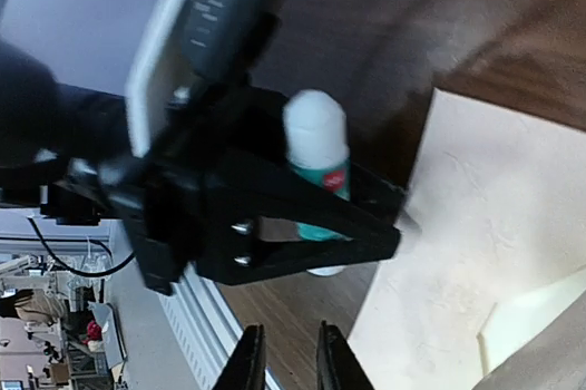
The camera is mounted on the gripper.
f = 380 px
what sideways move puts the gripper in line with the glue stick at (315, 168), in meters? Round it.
0.01 meters to the right.
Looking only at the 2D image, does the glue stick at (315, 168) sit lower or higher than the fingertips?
Higher.
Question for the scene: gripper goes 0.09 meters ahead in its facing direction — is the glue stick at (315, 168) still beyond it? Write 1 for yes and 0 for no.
0
